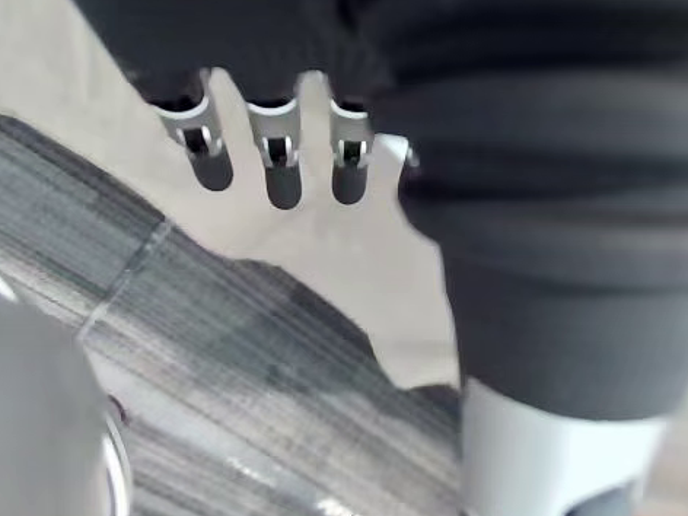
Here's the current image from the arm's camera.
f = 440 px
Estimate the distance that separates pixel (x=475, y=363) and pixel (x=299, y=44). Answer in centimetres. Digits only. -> 5.9
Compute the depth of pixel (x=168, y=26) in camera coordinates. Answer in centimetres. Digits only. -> 7.4
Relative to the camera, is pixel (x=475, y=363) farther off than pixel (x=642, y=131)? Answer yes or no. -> Yes.
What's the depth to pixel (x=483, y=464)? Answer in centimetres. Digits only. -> 6.8
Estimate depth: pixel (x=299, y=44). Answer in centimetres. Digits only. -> 7.6
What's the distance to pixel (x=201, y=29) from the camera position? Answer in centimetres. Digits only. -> 7.7
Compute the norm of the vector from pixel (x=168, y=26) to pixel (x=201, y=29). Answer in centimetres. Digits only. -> 0.6
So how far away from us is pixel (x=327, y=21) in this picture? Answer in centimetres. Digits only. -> 6.2
